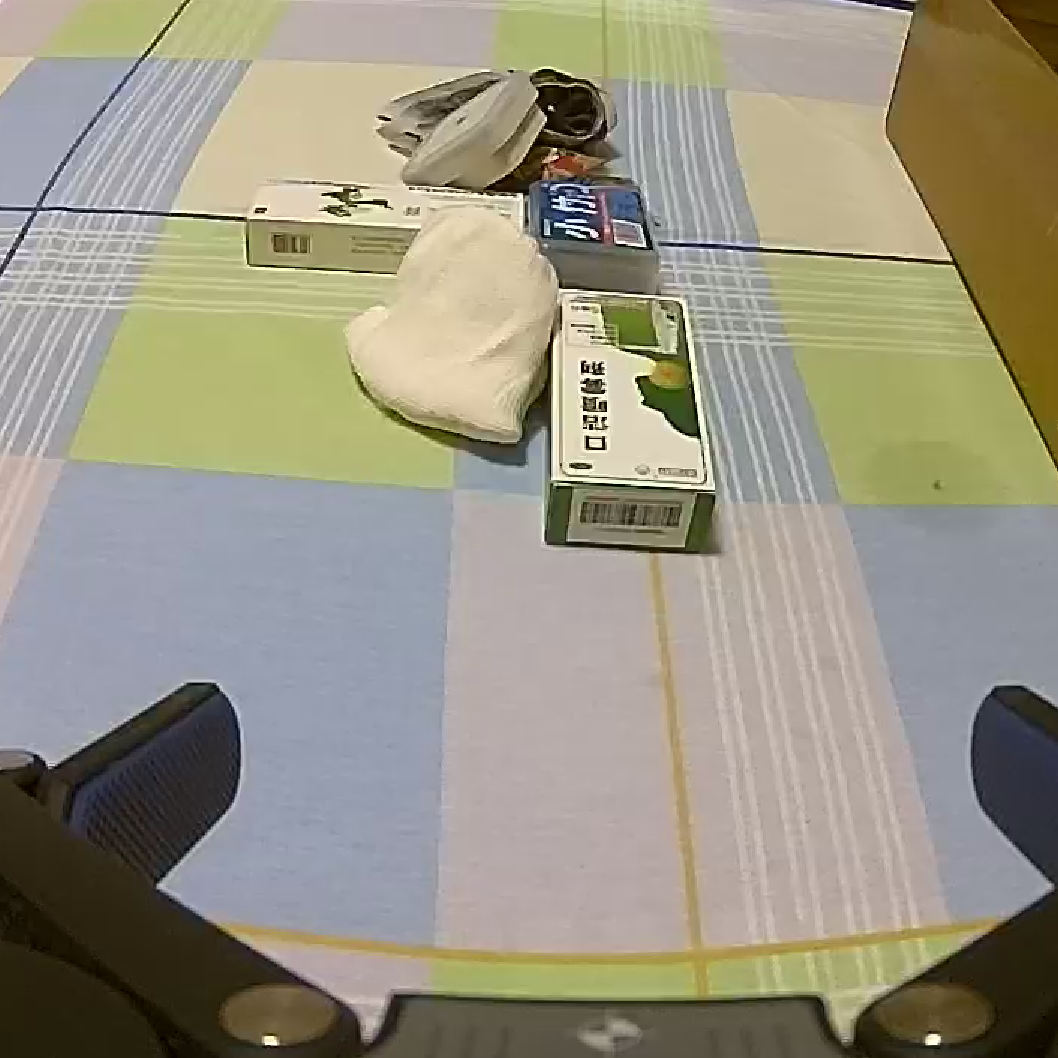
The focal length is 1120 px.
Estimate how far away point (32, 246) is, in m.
0.479
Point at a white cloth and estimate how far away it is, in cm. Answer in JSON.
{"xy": [450, 355], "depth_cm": 41.4}
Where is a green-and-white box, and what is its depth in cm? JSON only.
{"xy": [633, 450], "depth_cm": 38.3}
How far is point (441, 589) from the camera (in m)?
0.367
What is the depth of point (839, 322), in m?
0.511
